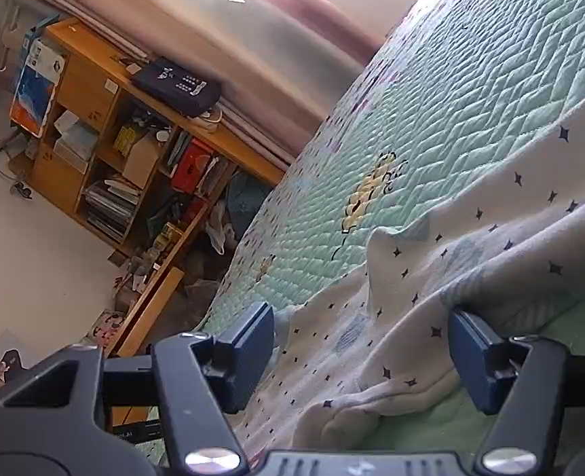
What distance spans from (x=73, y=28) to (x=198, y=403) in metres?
2.825

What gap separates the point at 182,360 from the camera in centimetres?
8.9

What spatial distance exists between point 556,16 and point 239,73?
2290mm

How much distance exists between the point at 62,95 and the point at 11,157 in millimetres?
722

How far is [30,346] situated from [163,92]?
1.389 metres

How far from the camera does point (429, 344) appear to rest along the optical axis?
15.3 centimetres

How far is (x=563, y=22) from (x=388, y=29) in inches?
86.27

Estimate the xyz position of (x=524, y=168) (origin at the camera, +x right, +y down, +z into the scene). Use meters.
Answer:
(0.079, -0.023, 0.158)

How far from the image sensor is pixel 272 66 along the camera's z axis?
2.339 metres

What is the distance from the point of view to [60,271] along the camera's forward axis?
101.20 inches

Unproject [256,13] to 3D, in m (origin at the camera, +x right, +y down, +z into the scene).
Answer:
(-0.198, -1.077, 2.278)

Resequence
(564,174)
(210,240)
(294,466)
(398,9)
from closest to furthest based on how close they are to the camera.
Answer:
(294,466)
(564,174)
(398,9)
(210,240)

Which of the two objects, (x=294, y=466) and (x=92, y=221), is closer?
(x=294, y=466)

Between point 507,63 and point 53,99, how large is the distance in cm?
267.1

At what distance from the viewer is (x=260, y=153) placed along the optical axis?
2.507 meters

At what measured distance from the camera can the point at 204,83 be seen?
7.990 ft

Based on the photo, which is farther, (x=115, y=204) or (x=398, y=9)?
(x=115, y=204)

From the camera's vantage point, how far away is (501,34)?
33.8 cm

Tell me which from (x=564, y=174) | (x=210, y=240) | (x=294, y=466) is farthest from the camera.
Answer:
(x=210, y=240)

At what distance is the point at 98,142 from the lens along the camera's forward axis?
8.268ft

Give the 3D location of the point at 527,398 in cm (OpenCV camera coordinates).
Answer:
(3.5, 2.6, 7.0)

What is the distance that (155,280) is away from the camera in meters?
2.131

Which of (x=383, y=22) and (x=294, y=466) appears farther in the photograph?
(x=383, y=22)
